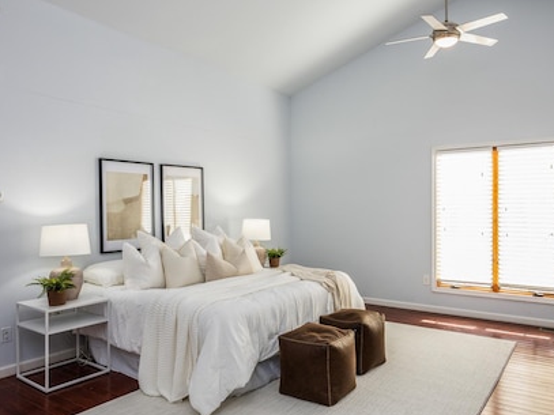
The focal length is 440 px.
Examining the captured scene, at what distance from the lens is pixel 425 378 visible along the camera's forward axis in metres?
3.44

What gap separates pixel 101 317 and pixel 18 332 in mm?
640

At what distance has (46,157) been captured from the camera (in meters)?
4.00

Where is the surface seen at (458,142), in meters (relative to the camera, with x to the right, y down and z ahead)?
(2.31, -0.83, 5.49)

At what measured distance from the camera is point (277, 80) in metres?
6.44

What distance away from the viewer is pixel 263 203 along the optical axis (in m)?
6.47

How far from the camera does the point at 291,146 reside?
7.04 metres

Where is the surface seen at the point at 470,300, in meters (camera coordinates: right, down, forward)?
(2.44, 1.17, 5.39)

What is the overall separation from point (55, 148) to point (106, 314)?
159 cm

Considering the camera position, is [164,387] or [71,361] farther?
[71,361]

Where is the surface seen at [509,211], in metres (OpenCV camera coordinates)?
(2.81, 0.05, 5.16)

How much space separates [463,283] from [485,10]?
3440mm

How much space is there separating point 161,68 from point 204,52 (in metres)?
0.62

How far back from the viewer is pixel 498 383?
337 cm

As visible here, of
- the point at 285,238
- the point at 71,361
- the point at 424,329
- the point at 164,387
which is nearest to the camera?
the point at 164,387

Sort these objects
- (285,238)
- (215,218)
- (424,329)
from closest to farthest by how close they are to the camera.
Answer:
(424,329) → (215,218) → (285,238)

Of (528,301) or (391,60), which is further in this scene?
(391,60)

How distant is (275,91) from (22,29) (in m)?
3.65

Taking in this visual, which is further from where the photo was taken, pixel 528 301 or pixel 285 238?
pixel 285 238

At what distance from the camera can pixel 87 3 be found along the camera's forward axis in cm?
409

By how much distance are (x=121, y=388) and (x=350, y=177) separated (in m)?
4.17

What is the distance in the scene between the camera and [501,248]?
5.23 metres

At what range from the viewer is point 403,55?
19.4 feet
